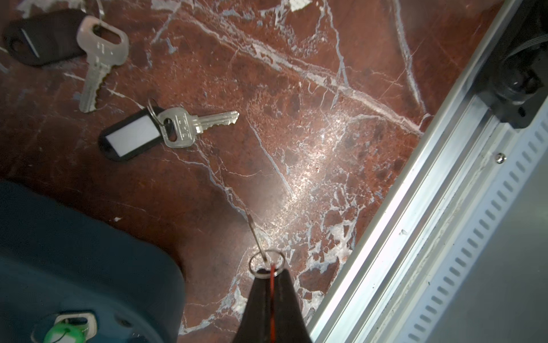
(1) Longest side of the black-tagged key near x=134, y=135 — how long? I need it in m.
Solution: About 0.040 m.
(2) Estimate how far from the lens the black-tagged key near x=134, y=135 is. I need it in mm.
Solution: It's roughly 128 mm from the lens.
